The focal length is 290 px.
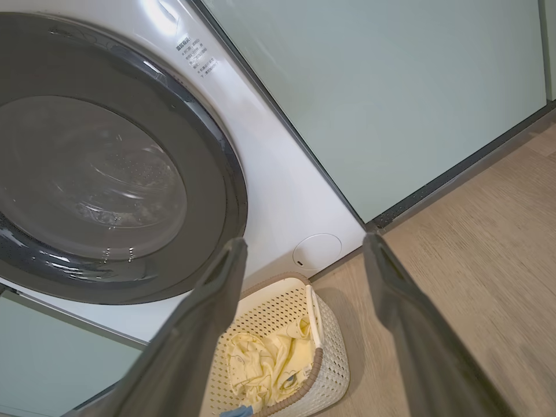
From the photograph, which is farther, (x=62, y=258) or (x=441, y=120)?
(x=62, y=258)

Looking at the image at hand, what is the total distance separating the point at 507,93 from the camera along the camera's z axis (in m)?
0.461

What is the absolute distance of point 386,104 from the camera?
1.457 feet

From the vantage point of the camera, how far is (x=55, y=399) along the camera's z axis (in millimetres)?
836

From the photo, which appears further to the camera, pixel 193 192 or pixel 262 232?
pixel 262 232

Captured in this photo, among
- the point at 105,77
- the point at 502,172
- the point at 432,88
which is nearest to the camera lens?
the point at 105,77

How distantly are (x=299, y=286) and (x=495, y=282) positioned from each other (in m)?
0.346

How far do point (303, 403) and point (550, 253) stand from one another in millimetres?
458

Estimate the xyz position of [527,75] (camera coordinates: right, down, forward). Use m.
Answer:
(0.435, -0.234, 0.445)

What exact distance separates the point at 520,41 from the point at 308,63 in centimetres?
35.4

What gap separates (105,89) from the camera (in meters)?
0.363

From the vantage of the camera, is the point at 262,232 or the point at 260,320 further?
the point at 260,320

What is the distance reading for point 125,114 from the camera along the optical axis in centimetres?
38.5

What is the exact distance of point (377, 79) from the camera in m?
0.418

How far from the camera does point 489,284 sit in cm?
44.7

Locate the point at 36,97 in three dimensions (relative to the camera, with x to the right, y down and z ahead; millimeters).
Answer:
(-306, -141, 376)

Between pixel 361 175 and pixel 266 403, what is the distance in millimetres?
450

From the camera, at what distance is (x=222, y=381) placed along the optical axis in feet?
1.918

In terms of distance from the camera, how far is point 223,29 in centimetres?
35.8

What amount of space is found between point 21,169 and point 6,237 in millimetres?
130

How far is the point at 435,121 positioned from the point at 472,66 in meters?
0.099

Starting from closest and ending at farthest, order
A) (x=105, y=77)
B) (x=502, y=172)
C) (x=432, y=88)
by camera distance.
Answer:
(x=105, y=77) → (x=432, y=88) → (x=502, y=172)

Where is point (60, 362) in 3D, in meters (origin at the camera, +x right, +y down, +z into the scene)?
(-0.535, 0.380, 0.729)
